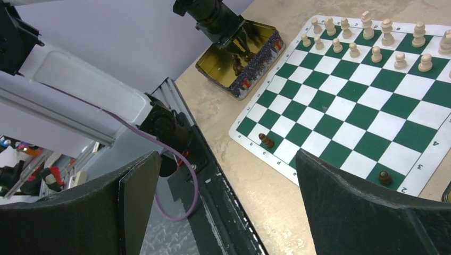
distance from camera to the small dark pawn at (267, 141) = 420 millimetres
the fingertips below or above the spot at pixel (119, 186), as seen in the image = above
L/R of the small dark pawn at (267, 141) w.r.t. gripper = right
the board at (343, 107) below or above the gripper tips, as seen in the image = above
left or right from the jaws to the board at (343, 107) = right
